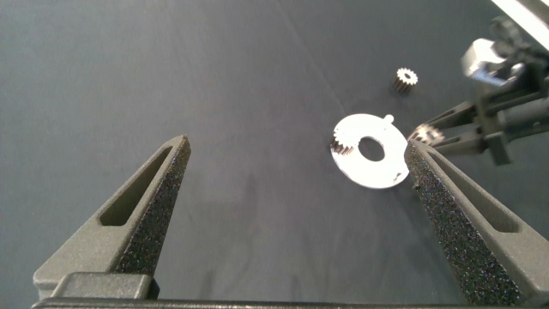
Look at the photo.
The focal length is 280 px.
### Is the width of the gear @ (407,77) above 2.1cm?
Yes

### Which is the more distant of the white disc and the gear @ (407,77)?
The gear

